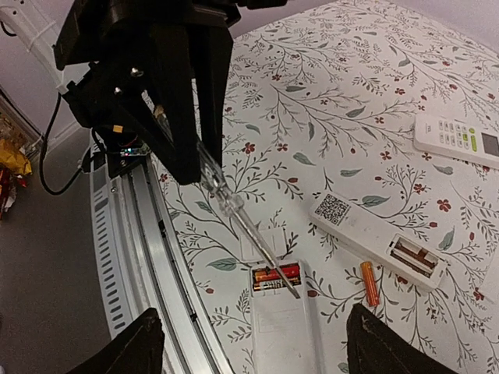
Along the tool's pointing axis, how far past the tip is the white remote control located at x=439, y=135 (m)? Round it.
0.21 m
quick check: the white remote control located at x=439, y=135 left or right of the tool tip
right
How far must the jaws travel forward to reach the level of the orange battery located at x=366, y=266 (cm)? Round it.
11 cm
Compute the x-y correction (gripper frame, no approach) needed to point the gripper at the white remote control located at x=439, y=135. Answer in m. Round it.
0.23 m right, 0.03 m up
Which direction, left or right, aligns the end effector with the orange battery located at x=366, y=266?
right
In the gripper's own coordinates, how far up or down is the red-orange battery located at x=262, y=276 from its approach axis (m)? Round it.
0.10 m down
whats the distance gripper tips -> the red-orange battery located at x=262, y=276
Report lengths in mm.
156 mm
